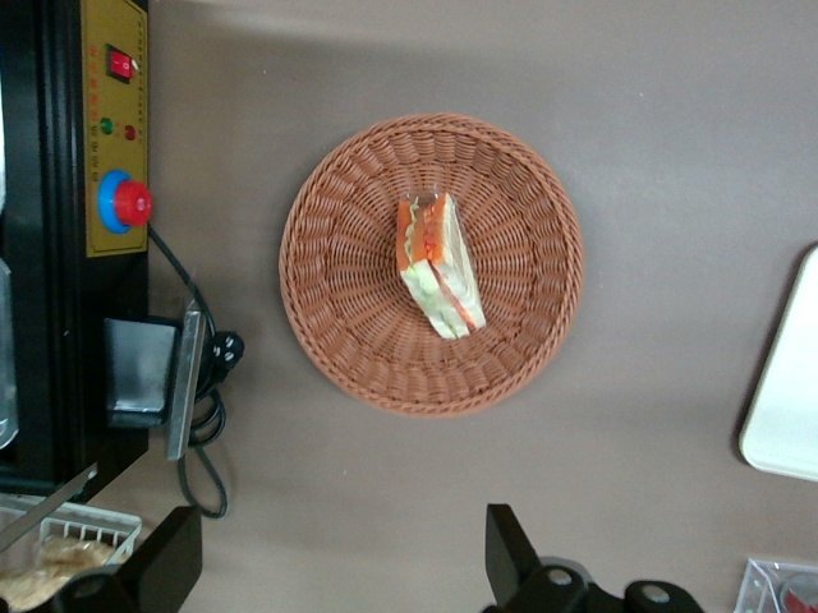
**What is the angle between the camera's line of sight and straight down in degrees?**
10

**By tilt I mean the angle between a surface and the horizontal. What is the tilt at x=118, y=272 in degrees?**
89

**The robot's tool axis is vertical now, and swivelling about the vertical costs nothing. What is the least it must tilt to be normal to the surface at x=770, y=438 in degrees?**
1

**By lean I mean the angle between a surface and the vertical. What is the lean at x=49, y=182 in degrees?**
55

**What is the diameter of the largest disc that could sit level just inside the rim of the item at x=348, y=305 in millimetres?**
274

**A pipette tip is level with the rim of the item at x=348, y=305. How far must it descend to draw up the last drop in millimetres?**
42

